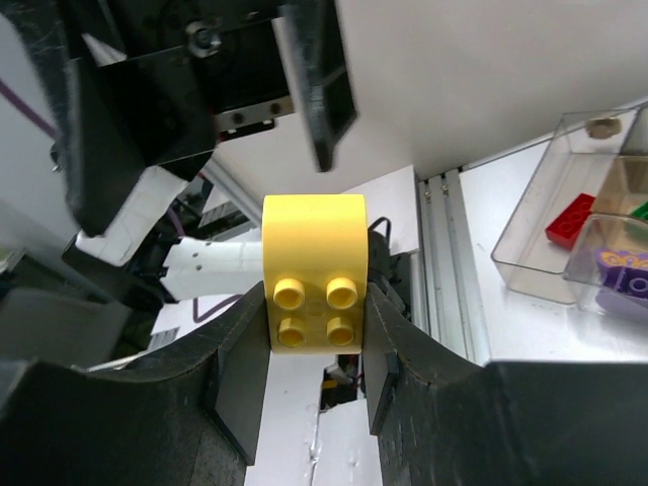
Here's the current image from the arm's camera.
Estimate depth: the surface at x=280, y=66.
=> 0.194 meters
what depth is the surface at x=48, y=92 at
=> 0.143 meters
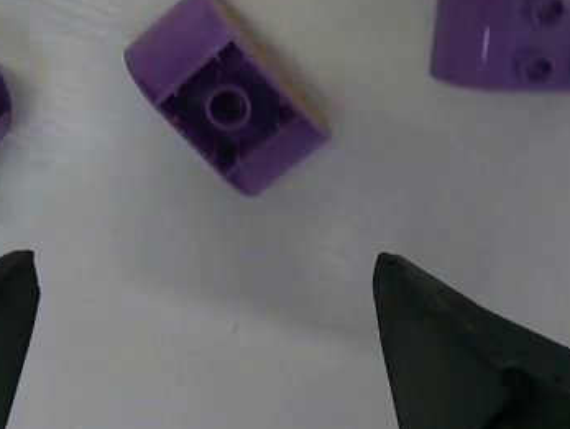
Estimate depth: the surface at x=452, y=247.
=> 0.232 meters
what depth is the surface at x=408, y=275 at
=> 0.128 meters
